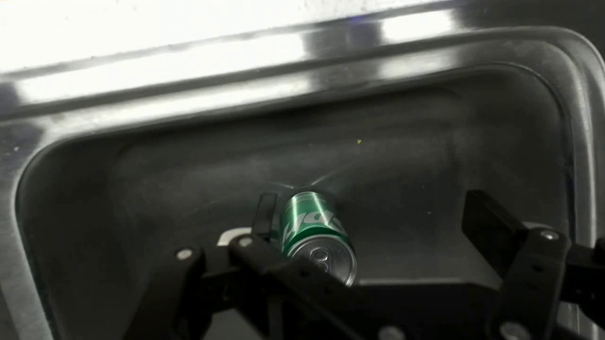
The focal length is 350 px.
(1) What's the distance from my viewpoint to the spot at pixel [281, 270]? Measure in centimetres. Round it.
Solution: 9 cm.
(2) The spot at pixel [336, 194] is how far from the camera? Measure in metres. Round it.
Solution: 0.35 m.
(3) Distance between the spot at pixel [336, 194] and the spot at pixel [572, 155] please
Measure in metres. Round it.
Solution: 0.19 m.
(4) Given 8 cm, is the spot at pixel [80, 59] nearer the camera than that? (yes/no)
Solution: No.
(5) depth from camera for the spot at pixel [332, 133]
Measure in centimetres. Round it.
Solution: 33 cm.
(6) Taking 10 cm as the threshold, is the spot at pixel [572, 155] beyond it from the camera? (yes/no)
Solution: Yes.
